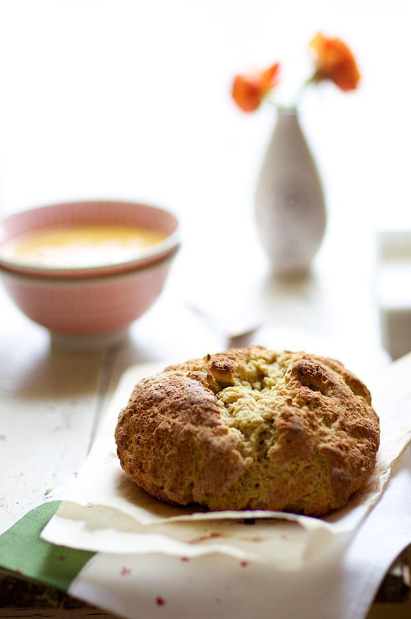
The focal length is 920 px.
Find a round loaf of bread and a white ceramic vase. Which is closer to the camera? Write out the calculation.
Round loaf of bread: at (251, 432), depth ≈ 60.6 cm
White ceramic vase: at (289, 199), depth ≈ 91.5 cm
Comparison: 60.6 < 91.5
Answer: round loaf of bread
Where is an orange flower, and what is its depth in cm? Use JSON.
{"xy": [334, 62], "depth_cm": 87.8}
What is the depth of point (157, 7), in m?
1.142
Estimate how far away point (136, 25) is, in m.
1.151
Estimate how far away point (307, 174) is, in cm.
90.9
